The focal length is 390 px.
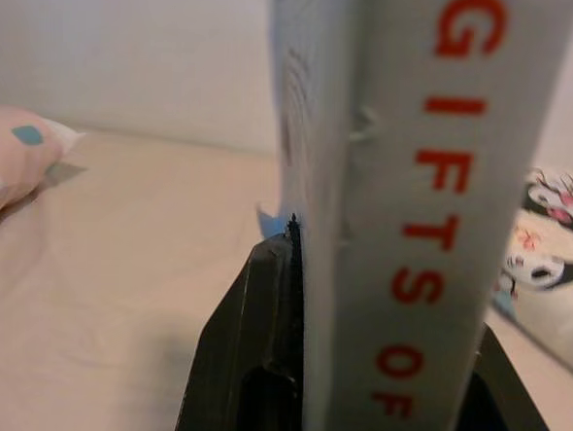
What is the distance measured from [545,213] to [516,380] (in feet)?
2.787

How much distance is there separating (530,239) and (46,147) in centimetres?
84.2

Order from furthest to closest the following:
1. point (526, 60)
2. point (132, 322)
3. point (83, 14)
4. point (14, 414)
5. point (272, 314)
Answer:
point (83, 14) > point (132, 322) > point (14, 414) > point (272, 314) > point (526, 60)

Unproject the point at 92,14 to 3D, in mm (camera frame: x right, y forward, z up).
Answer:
(-398, 803, 413)

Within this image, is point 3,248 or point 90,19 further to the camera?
point 90,19

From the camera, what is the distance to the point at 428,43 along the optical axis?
4.7 centimetres

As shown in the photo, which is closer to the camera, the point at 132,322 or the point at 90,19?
the point at 132,322

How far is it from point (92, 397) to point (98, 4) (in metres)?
0.747

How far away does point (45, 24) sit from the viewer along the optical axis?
81.9 cm

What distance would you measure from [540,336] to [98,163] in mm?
812

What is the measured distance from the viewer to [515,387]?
0.217 ft

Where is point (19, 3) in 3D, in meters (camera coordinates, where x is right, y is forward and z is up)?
(-0.545, 0.802, 0.433)

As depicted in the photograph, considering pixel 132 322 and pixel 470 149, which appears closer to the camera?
pixel 470 149

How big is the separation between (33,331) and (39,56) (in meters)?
0.659

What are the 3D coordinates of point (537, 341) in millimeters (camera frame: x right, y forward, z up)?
(343, 541, -173)

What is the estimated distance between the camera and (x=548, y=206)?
2.621ft

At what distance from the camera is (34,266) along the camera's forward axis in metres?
0.551

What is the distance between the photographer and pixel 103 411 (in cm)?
40.4

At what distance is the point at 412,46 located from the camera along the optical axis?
0.156ft

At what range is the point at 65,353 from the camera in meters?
0.449

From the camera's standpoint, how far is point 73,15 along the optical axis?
806 mm

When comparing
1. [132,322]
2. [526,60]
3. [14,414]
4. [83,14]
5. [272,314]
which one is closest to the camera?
[526,60]

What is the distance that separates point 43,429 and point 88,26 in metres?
0.759
